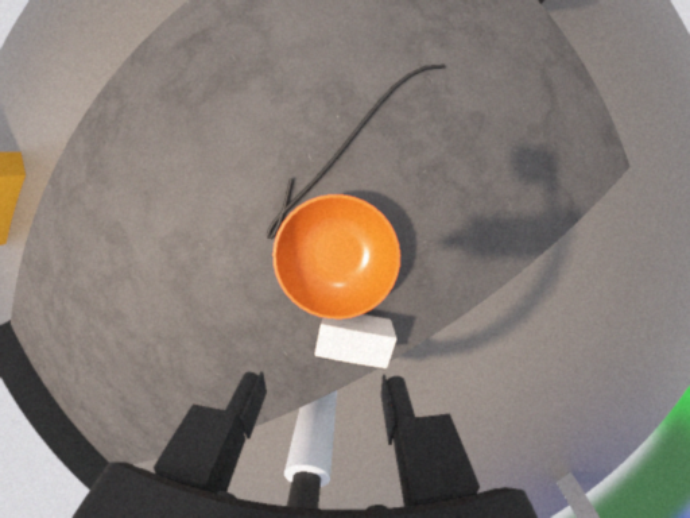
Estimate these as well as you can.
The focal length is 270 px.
The z-distance from the camera to the bowl at (336,256) is 33 cm.
Depth comparison of the box at (357,340) and the spot at pixel (70,359): the farther is the spot at pixel (70,359).
The distance of the bowl at (336,256) from the spot at pixel (532,254) is about 28 cm.
The camera sees the spot at pixel (382,418) at a depth of 113 cm.
The spot at pixel (92,324) is at a depth of 38 cm.
